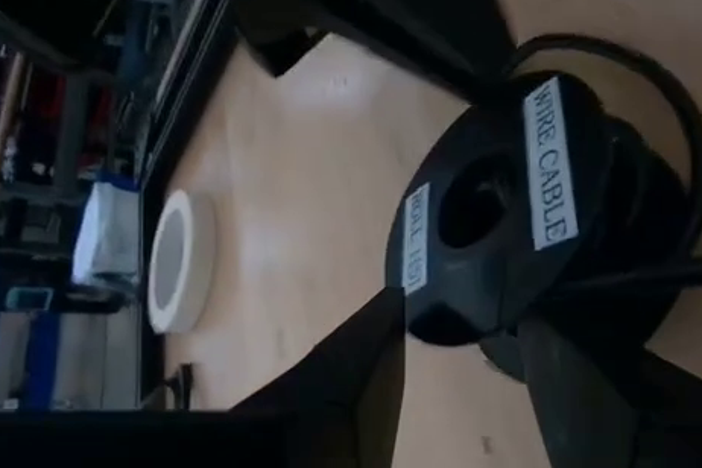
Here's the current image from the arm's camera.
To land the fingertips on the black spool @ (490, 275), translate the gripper 0.004 m to the right, 0.011 m up and 0.004 m back.
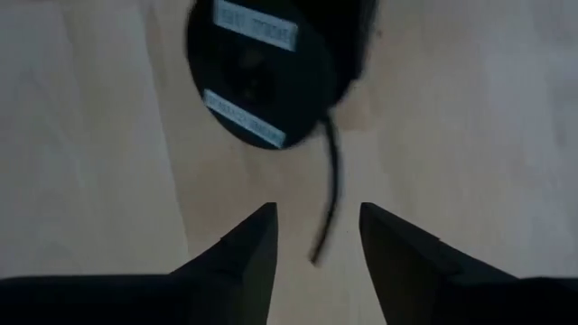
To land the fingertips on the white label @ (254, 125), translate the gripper 0.026 m to the left, 0.028 m up and 0.026 m forward.
